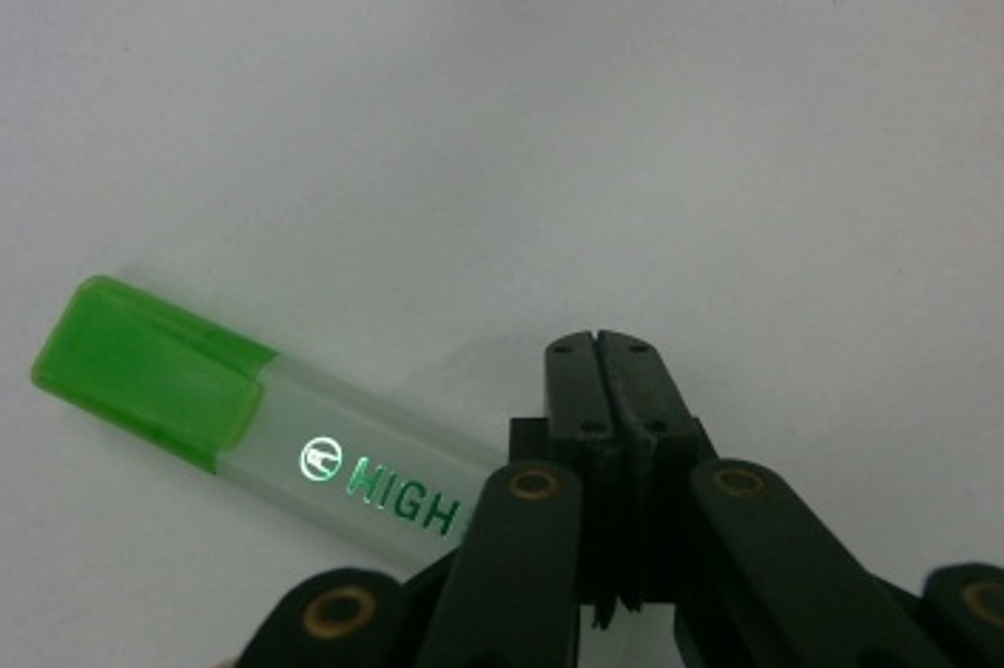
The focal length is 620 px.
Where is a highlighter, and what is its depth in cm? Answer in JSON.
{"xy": [271, 424], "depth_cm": 11.7}
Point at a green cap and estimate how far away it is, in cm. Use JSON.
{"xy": [137, 362], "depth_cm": 11.4}
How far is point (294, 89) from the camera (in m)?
0.14
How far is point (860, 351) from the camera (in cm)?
12.4
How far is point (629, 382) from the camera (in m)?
0.09
